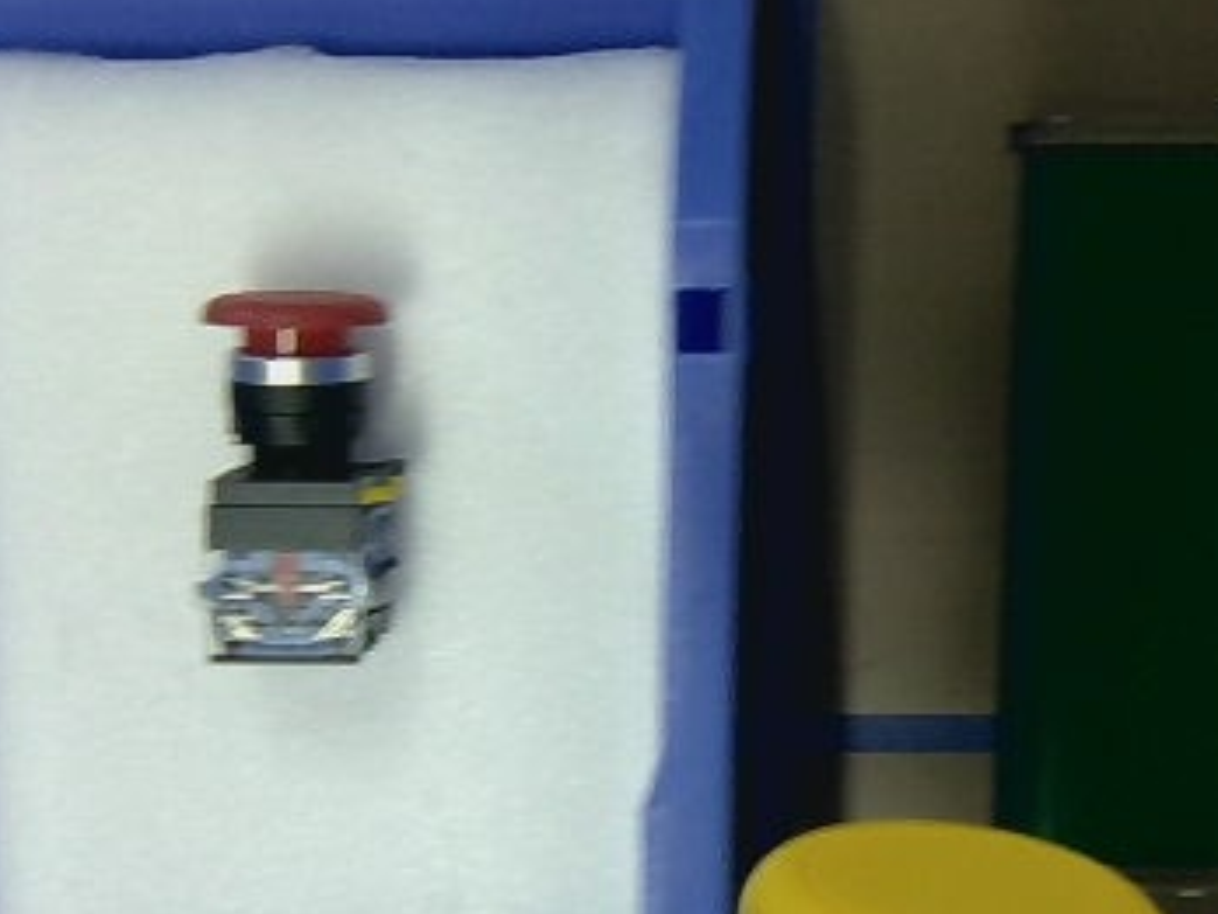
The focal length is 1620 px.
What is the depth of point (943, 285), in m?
0.40
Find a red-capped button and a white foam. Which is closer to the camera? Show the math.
Red-capped button: pixel (288, 323), depth ≈ 33.2 cm
White foam: pixel (299, 901), depth ≈ 38.7 cm
Comparison: 33.2 < 38.7
Closer: red-capped button
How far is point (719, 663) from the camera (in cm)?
27.0
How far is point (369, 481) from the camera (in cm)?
34.6
